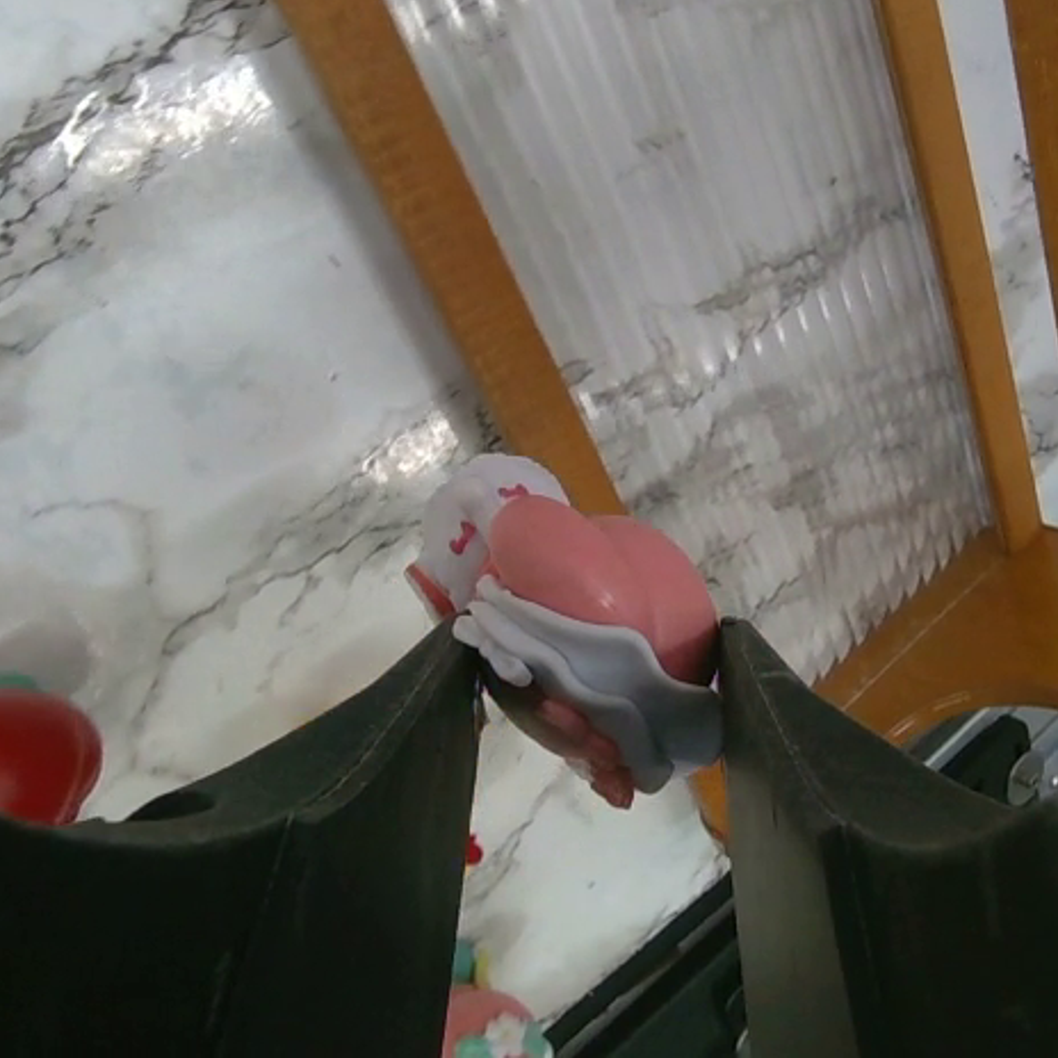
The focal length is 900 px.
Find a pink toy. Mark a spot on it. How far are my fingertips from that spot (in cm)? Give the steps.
Where the fingertips would meet: at (601, 634), depth ≈ 14.9 cm
Pink toy: at (584, 612), depth ≈ 12.3 cm
Ahead = object depth - fingertip depth = 12.3 - 14.9 = -2.6 cm
Right of the fingertips ≈ -0.1 cm
Down from the fingertips ≈ -0.6 cm
Distance = √(ahead² + right² + down²) = √((-2.6)² + (-0.1)² + (-0.6)²) = 2.7 cm
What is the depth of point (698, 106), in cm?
26.0
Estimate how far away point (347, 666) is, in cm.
24.3
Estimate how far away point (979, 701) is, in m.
0.318
